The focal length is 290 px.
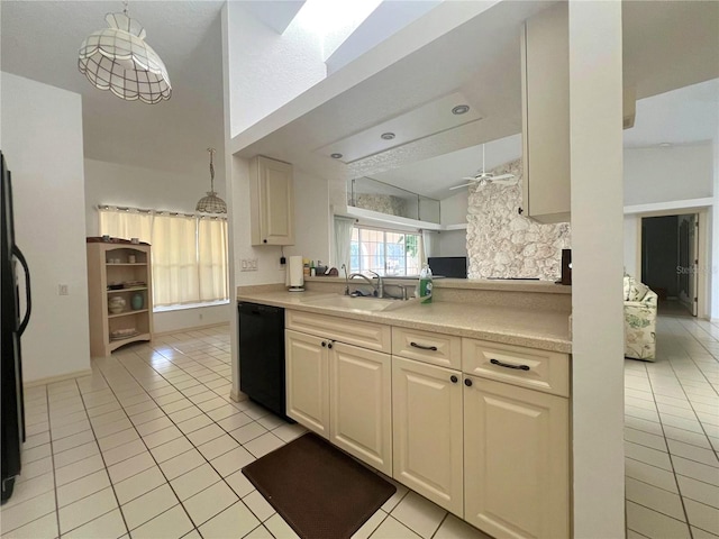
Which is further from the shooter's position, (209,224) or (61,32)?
(209,224)

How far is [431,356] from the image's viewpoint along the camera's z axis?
1.29m

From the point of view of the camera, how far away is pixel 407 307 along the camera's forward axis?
1.72 metres

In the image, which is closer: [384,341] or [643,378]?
[384,341]

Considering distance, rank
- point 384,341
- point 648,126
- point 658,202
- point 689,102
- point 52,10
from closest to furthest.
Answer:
point 384,341, point 52,10, point 689,102, point 648,126, point 658,202

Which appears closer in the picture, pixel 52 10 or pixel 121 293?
pixel 52 10

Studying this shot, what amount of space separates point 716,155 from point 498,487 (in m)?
7.69

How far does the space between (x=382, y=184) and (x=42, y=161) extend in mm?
5663

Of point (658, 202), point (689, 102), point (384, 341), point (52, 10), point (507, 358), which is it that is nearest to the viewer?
point (507, 358)

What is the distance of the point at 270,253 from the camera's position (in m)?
2.84

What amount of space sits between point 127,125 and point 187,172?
160 centimetres

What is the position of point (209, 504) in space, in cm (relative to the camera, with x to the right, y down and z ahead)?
(-75, 117, 143)

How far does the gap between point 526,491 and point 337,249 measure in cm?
474

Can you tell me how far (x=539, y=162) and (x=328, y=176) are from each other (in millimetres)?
2663

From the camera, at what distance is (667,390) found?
252 cm

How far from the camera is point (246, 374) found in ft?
7.96

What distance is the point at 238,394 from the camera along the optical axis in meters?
2.52

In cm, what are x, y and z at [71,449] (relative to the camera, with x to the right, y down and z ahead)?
(-188, 118, 187)

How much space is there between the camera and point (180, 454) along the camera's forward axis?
71.1 inches

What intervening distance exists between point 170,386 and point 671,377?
4.91 meters

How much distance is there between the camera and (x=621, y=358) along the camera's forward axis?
87 centimetres

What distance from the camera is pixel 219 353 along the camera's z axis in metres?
3.92

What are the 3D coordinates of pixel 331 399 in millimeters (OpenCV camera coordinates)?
(-167, 788, 1737)
